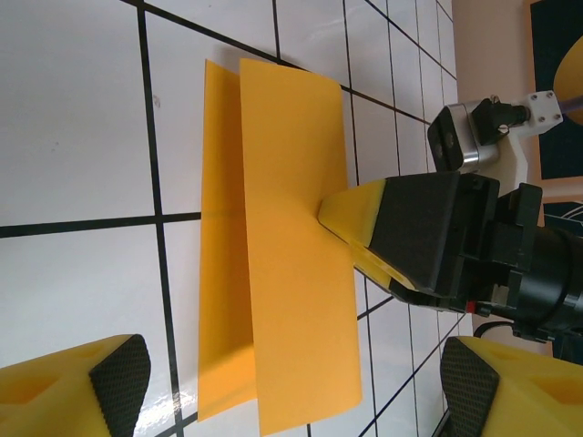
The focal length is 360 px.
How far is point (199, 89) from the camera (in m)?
0.191
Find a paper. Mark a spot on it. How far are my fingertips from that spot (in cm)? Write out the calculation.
Where the fingertips would meet: pixel (295, 351), depth ≈ 9.4 cm
Paper: pixel (296, 298), depth ≈ 18.8 cm
Forward = object depth − fingertip depth = 18.8 − 9.4 = 9.4 cm
Right of the fingertips ≈ 0.2 cm
Down from the fingertips ≈ 0.6 cm
Total distance = √(forward² + right² + down²) = √(9.4² + 0.2² + 0.6²) = 9.4 cm
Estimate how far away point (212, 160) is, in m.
0.196
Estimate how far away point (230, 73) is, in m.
0.209
